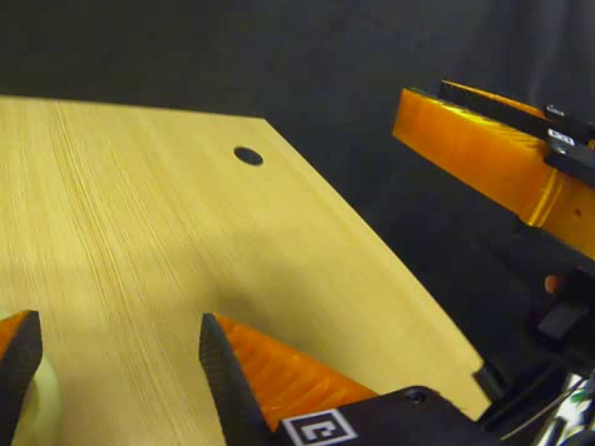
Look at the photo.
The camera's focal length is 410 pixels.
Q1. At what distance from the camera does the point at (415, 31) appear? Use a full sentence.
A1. Seen from the camera, the point at (415, 31) lies at a depth of 803 millimeters.

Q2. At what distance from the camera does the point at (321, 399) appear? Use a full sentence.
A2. Seen from the camera, the point at (321, 399) lies at a depth of 101 millimeters.

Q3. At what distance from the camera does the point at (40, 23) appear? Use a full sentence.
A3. Seen from the camera, the point at (40, 23) lies at a depth of 381 millimeters.

